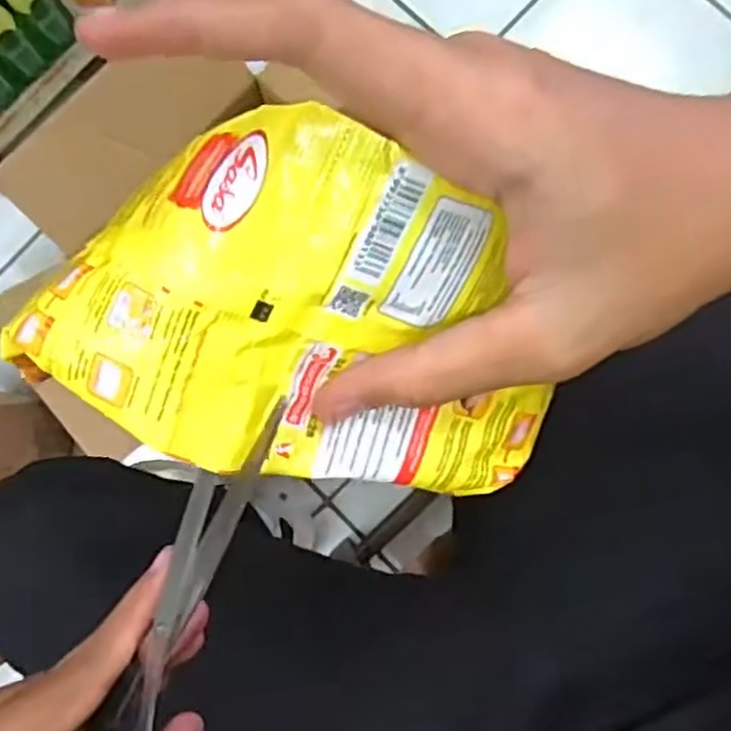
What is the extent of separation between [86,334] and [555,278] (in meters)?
0.12

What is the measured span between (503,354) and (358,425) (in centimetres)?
4.8

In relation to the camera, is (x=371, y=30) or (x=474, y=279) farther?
(x=474, y=279)

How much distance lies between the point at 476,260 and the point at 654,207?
42mm

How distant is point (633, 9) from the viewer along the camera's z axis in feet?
3.79

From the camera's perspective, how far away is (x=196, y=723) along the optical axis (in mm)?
254

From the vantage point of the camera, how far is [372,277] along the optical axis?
0.621 feet

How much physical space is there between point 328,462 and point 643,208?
0.339ft

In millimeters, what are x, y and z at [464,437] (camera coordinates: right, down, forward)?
(29, 21, 222)

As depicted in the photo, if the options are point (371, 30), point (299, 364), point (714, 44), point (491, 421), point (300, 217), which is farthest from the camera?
point (714, 44)

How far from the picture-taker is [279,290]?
189 mm

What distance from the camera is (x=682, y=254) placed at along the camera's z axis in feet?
0.61

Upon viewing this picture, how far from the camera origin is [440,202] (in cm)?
18.2

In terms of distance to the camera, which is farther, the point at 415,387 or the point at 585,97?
the point at 415,387

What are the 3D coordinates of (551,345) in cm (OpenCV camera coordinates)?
(4.5, -0.5, 18.7)

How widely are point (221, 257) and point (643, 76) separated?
3.888ft

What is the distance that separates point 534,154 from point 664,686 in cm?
34.8

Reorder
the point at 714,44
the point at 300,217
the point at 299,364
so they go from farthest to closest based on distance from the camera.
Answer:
the point at 714,44 > the point at 299,364 > the point at 300,217

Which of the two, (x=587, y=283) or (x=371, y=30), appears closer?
(x=371, y=30)

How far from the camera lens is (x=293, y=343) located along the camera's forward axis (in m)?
0.20

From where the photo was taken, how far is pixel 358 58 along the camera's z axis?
0.502ft

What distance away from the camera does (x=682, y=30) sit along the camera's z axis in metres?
1.14

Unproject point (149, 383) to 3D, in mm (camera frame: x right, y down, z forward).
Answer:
(-57, 5, 191)
